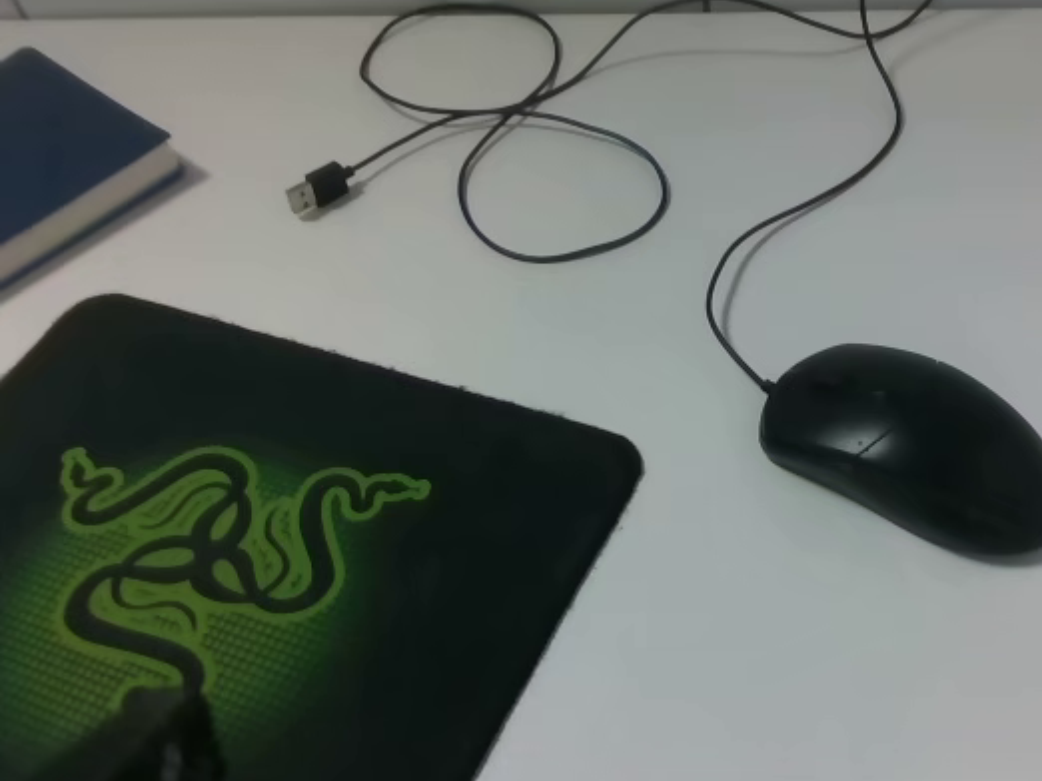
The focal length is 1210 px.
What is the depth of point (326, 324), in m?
0.53
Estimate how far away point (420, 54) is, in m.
0.65
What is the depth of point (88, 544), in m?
0.46
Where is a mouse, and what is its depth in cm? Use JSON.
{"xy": [917, 448], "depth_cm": 41.4}
